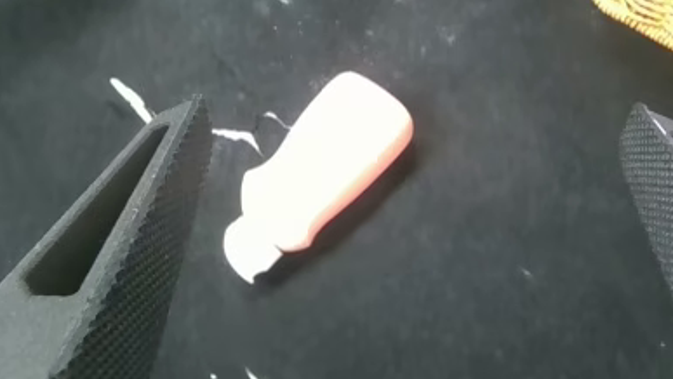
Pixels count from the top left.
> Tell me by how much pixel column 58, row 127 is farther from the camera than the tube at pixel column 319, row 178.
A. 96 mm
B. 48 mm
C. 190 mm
A. 96 mm
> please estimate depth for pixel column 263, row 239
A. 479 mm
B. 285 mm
B. 285 mm
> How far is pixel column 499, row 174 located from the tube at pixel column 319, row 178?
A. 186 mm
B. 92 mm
B. 92 mm
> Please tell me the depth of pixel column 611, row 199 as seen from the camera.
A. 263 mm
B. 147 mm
A. 263 mm
